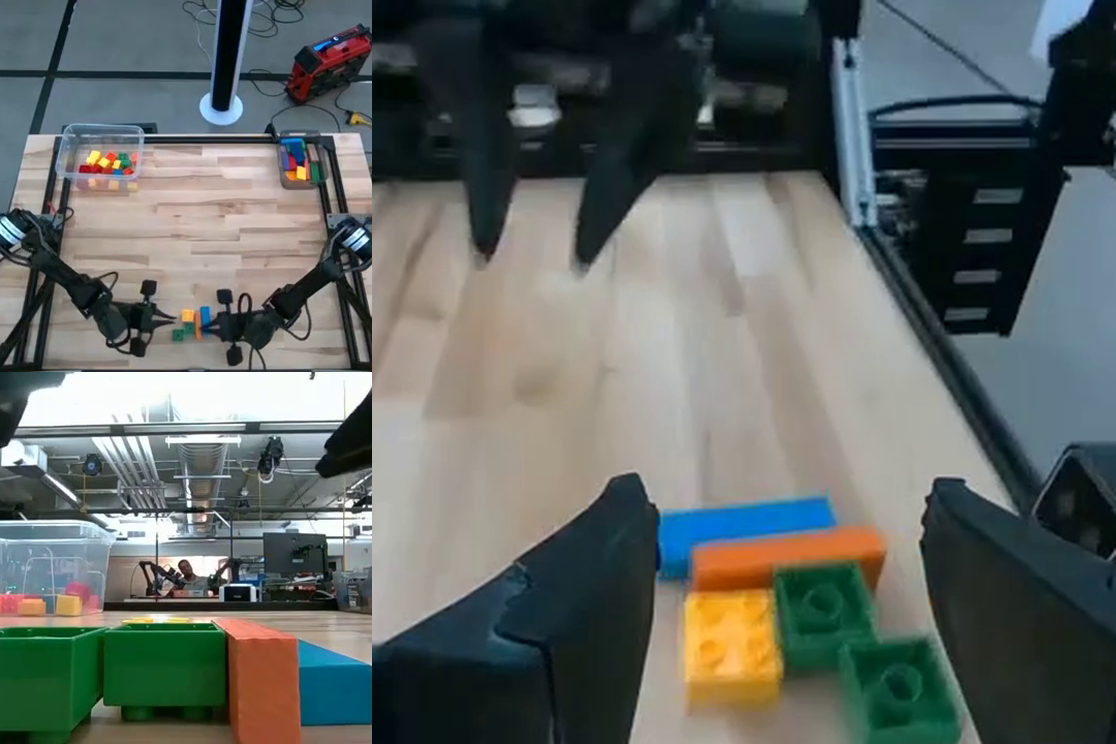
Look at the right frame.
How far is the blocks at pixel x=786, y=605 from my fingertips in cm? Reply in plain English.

Looks like 14.5 cm.

